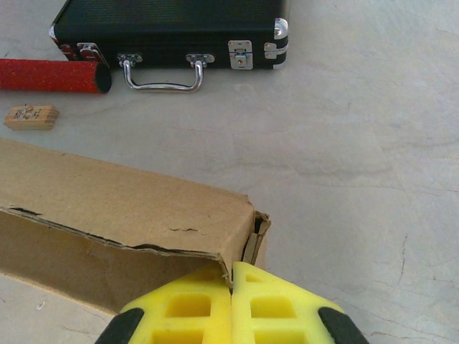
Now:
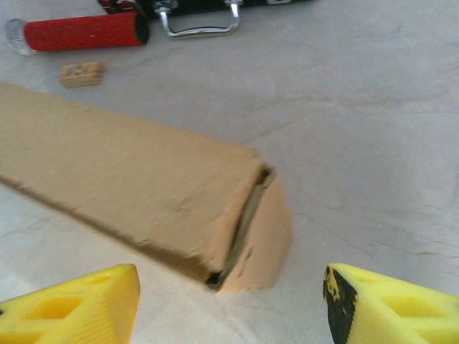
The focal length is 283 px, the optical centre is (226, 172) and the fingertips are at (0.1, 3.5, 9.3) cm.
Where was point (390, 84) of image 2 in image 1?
[342, 156]
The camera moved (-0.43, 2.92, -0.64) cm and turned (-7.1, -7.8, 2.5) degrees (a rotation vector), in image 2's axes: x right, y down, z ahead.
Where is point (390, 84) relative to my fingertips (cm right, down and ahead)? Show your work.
In image 1: (342, 156)
Lens distortion: small
With the camera's turn undone = (342, 156) rotated by (7.1, 7.8, -2.5) degrees = (391, 112)
Parallax in y = 112 − 84 = 28 px
Pixels from centre = 112 − 172 = -60 px
Depth = (focal length × move down − pixels from centre × move ahead) / parallax = (283 × 2.92 − (-60) × (-0.64)) / 28 = (826.36 − 38.4) / 28 = 787.96 / 28 = 28.1 cm
Right of the camera ≈ 16.5 cm
Down from the camera ≈ -8.9 cm
Offset = (right, down, depth) − fingertips = (16.5, -8.9, 28.1) − (0.1, 3.5, 9.3) = (16.4, -12.4, 18.8) cm
Between the fingers? no
